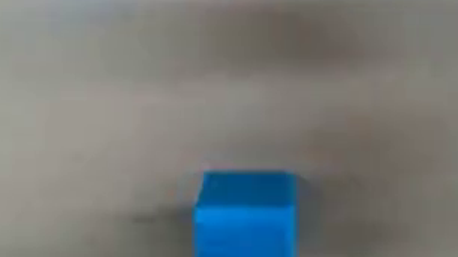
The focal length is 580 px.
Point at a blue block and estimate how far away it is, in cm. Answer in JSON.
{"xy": [246, 233], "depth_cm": 20.1}
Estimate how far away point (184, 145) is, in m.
0.226
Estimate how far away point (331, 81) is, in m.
0.216
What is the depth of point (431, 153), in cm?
22.3
